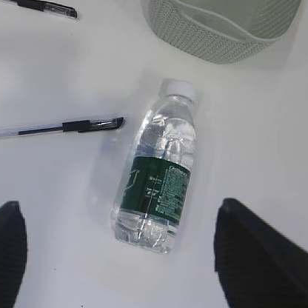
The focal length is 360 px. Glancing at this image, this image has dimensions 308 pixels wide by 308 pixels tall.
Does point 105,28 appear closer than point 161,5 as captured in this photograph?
No

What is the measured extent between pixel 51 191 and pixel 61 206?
0.018 metres

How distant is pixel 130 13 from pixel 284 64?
20.9 centimetres

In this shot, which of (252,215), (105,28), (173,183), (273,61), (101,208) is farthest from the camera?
(273,61)

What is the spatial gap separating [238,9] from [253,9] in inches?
0.77

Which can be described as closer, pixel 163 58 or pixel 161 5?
pixel 161 5

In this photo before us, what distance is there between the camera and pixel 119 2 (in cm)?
43.8

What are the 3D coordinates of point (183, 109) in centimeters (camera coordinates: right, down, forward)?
(3.1, -4.6, 38.4)

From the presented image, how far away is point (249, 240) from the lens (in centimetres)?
9.6

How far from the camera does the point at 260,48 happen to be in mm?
389

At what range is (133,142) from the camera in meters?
0.406

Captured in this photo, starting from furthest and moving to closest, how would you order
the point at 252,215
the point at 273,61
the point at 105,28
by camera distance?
the point at 273,61, the point at 105,28, the point at 252,215

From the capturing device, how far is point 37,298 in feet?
1.145

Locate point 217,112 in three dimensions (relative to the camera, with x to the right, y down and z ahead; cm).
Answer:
(7.7, -5.0, 44.3)

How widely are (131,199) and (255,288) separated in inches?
10.01

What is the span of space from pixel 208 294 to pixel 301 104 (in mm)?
258

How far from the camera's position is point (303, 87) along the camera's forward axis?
1.582 ft

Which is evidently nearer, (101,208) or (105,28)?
(101,208)

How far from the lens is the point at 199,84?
1.459 feet

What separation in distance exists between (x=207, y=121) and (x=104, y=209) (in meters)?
0.160

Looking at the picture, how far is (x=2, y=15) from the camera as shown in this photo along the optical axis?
0.395 m

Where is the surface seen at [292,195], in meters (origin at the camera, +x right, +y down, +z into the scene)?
(0.159, 0.048, 0.444)

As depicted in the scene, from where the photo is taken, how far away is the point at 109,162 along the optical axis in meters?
0.394
